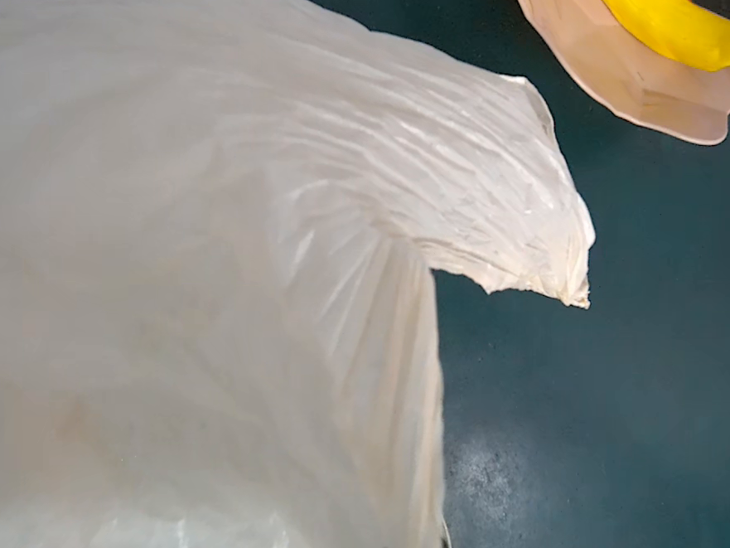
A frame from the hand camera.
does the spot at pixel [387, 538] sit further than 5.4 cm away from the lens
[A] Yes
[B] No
[A] Yes
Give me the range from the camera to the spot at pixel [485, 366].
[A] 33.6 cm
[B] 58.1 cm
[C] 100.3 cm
[A] 33.6 cm
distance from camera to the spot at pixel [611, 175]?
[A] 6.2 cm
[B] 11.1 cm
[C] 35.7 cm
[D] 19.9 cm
[C] 35.7 cm
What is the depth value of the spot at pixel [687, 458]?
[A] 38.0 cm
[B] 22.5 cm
[A] 38.0 cm
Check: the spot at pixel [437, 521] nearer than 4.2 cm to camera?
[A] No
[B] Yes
[A] No
